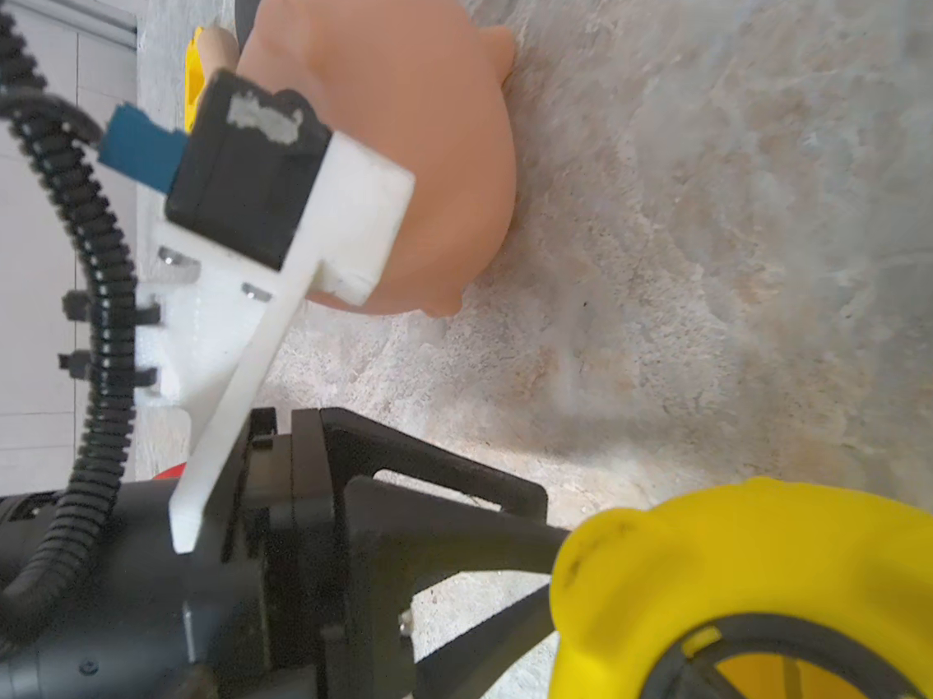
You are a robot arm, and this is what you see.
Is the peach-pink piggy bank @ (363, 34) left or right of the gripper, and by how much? 26 millimetres to the left
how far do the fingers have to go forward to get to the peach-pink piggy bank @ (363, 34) 128 millimetres
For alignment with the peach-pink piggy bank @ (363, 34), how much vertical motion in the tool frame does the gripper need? 98 millimetres up
